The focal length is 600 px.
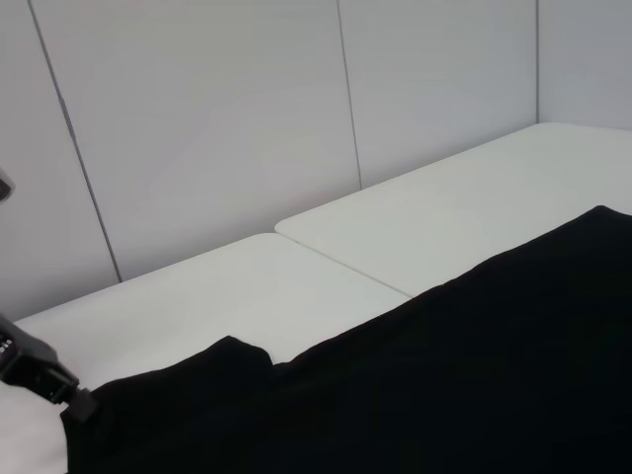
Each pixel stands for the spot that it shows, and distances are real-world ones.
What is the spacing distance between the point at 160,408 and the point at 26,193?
0.364 meters

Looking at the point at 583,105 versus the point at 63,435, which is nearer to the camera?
the point at 63,435

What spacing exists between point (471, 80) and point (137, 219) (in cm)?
57.9

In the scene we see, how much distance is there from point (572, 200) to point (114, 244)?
0.581m

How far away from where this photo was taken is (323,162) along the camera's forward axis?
89.7 cm

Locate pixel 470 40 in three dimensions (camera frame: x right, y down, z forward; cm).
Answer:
(23.8, -31.7, 96.5)

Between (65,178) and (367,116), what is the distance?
0.437 meters

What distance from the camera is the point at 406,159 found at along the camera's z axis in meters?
0.975

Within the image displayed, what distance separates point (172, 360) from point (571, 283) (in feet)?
1.245

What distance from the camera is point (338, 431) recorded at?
428 mm

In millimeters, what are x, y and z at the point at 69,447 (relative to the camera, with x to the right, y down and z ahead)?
(-190, 158, 456)

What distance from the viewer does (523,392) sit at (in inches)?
17.29

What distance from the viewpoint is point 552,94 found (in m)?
1.045

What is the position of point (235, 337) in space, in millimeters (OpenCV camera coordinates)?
(-83, 95, 578)

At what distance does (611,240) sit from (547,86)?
0.499 metres

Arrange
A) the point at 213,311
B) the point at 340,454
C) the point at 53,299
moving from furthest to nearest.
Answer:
the point at 53,299
the point at 213,311
the point at 340,454

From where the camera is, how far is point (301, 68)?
835mm

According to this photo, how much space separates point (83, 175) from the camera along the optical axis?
2.406 feet

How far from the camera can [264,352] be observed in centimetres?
53.9

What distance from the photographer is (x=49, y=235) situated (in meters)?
0.734

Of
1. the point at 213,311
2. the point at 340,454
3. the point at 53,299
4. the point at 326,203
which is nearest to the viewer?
the point at 340,454

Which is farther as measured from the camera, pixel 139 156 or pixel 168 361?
pixel 139 156
